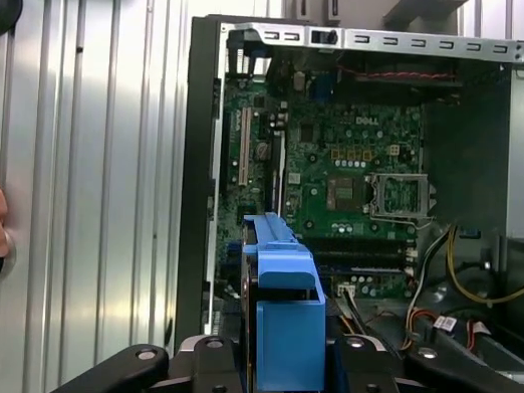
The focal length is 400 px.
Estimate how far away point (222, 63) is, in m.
0.300
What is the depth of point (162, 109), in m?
0.469
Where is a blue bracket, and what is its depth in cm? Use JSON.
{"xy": [290, 325], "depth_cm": 12.2}
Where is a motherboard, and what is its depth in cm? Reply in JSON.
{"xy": [324, 163], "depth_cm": 45.4}
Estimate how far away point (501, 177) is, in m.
0.327
